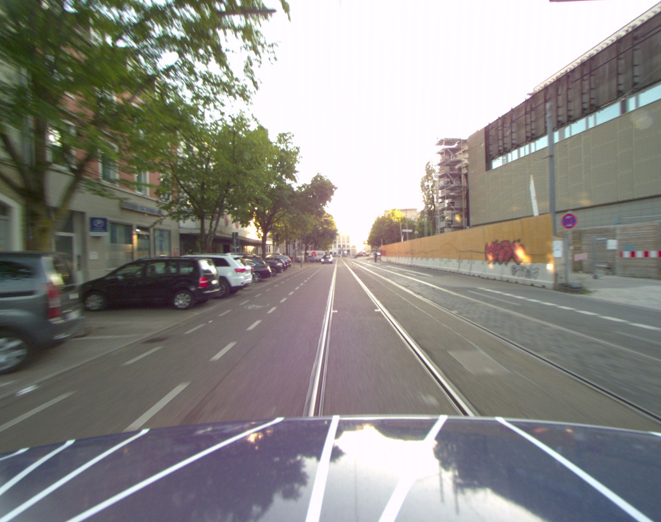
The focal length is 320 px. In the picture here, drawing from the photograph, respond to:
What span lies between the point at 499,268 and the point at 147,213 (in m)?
19.5

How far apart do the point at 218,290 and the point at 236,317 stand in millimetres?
2395

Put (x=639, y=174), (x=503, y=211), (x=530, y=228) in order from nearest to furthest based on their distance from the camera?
(x=530, y=228) → (x=639, y=174) → (x=503, y=211)

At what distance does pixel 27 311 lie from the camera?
186 inches

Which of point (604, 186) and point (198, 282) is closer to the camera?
point (198, 282)

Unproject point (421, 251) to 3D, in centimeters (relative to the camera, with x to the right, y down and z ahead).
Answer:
(939, -94, 3239)

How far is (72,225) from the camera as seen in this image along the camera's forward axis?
13789mm

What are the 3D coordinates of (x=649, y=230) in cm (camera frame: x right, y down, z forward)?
(1415, -135, 1376)

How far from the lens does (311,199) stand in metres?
25.0

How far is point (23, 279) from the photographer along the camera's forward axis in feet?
15.6

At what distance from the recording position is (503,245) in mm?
15970

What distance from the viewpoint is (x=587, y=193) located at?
2970 centimetres

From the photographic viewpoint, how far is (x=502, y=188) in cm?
4160

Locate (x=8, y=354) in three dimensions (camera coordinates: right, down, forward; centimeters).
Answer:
(-453, 132, 459)

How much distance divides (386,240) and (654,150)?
5501 cm

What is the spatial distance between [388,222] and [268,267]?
61498 millimetres

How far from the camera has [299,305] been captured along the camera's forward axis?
35.3ft

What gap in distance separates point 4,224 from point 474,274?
21.7m

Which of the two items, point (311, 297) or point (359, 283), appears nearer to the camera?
point (311, 297)

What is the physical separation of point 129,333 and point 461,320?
7.93 meters

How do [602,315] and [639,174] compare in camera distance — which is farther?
[639,174]

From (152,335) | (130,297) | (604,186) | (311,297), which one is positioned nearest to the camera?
(152,335)

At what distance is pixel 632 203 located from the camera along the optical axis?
26.1m
